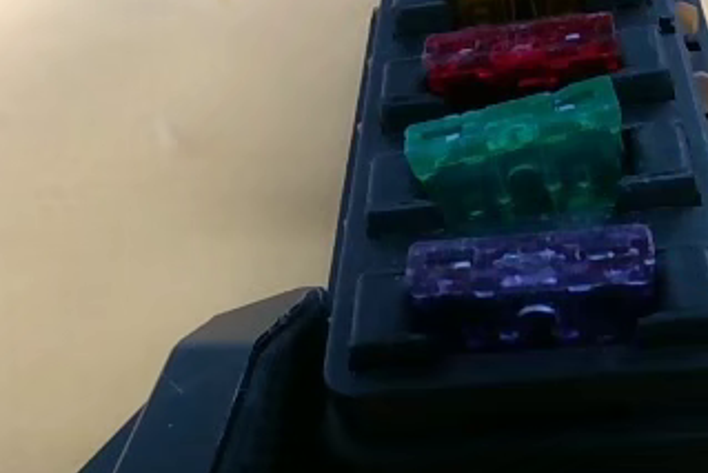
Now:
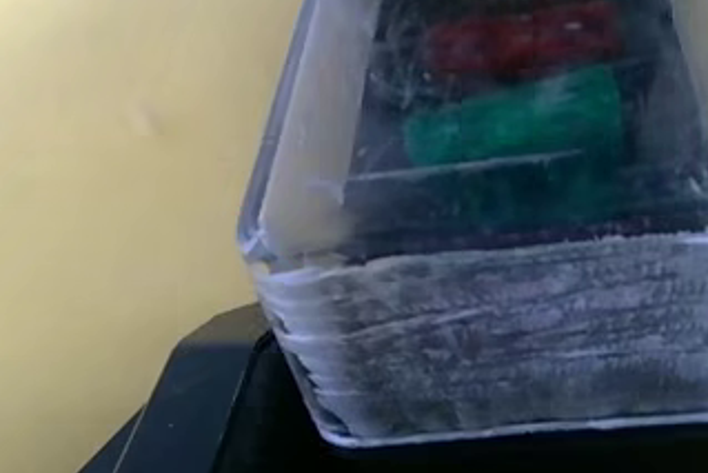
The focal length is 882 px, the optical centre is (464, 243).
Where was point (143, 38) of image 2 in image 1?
[170, 56]
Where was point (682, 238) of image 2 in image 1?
moved
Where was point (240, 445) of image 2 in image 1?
on the gripper
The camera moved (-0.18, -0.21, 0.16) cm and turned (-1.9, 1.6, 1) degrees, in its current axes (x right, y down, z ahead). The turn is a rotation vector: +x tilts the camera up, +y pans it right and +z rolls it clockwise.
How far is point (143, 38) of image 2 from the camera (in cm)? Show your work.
Match in image 1: (170, 56)
Lens distortion: small
Corrected for the turn = (170, 56) rotated by (1.9, -1.6, -1) degrees = (136, 29)
Parallax in y = 29 - 38 = -9 px, too small to triangulate
Estimated depth ≈ 15.6 cm
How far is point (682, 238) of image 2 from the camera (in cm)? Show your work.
Match in image 1: it moved, so can't triangulate
Estimated depth ≈ 5.8 cm
